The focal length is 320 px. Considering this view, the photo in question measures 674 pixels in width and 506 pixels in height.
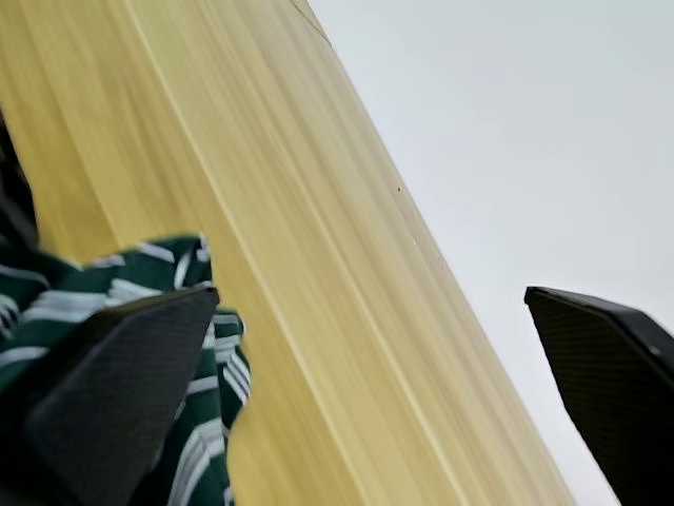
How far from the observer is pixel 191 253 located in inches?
6.88

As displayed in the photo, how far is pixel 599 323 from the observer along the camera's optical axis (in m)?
0.065

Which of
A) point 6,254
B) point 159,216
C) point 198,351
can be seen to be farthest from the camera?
point 159,216

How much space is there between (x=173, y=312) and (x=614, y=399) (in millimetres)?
95

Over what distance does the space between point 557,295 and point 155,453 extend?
0.341ft

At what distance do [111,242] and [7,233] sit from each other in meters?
0.038

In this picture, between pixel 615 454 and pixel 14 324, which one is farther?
pixel 14 324

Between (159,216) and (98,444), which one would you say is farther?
(159,216)

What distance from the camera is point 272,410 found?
18.5 cm

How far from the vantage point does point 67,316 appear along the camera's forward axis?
12.1cm

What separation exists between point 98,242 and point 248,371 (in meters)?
0.099

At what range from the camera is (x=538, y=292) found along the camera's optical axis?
0.089m

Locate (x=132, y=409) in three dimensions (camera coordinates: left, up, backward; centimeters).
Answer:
(4.1, -2.8, -6.4)

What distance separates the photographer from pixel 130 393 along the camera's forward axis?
6.3cm

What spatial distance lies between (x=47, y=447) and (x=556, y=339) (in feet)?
0.345

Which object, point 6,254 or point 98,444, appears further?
point 6,254

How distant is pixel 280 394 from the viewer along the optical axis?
19.2 cm

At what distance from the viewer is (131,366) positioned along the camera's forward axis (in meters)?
0.063

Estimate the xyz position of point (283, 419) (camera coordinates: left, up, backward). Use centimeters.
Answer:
(3.2, -8.7, -18.8)

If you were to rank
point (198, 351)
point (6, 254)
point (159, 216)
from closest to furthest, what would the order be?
point (198, 351) → point (6, 254) → point (159, 216)

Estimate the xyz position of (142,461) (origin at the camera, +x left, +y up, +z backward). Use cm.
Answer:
(4.1, -4.0, -6.7)

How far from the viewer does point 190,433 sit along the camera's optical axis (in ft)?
0.438
